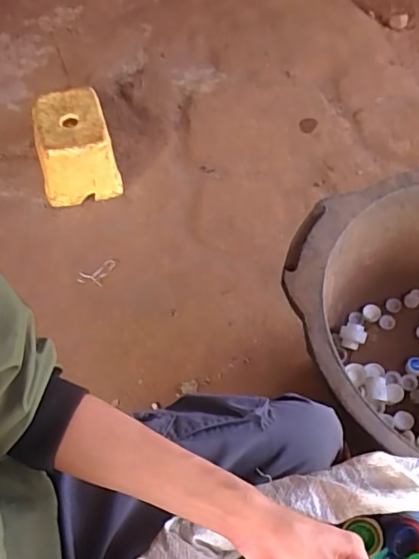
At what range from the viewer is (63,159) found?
1442mm

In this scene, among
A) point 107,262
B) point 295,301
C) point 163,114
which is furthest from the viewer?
point 163,114

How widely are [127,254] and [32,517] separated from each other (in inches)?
39.46

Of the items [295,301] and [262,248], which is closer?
[295,301]

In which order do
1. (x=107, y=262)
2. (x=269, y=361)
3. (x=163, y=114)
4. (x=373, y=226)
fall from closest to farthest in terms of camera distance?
(x=373, y=226) → (x=269, y=361) → (x=107, y=262) → (x=163, y=114)

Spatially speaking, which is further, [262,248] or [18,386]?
[262,248]

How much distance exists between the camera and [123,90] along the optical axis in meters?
1.82

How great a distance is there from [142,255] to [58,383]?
964 millimetres

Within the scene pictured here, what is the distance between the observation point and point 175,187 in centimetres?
157.1

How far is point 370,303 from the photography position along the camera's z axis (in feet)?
3.27

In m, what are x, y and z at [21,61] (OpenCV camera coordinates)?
(-0.644, -0.731, 1.981)

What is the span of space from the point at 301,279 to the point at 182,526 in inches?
15.65

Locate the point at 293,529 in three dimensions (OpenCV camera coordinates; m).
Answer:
(0.065, 0.193, 0.395)

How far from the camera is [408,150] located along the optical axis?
1727 mm

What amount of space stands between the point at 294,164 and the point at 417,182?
78.3 cm

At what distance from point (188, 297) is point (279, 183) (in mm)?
451

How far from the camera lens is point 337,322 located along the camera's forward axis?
971 mm

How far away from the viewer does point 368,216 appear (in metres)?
0.87

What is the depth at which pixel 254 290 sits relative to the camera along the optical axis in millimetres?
1361

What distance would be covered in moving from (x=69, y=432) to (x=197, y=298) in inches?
36.60

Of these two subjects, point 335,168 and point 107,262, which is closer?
point 107,262

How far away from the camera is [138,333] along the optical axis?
129.0 centimetres

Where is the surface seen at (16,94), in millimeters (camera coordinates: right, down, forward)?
(-617, -579, 1835)
